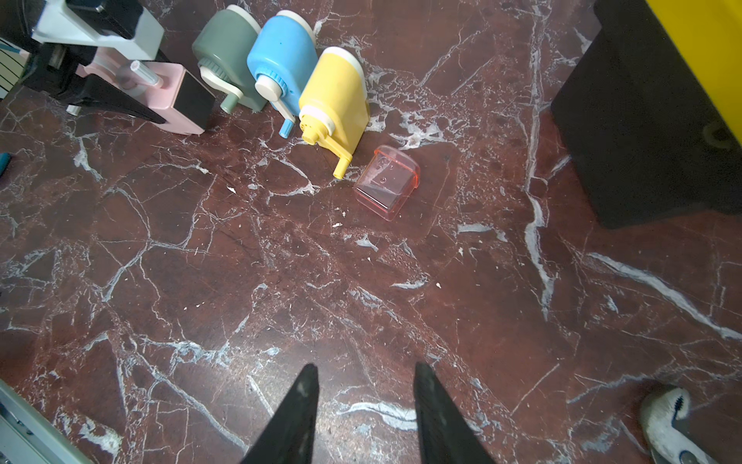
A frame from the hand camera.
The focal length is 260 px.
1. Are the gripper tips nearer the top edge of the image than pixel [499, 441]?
yes
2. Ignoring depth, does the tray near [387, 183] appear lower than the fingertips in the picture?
no
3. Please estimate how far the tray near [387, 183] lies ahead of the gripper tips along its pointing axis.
~0.197 meters
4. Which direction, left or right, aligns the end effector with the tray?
right
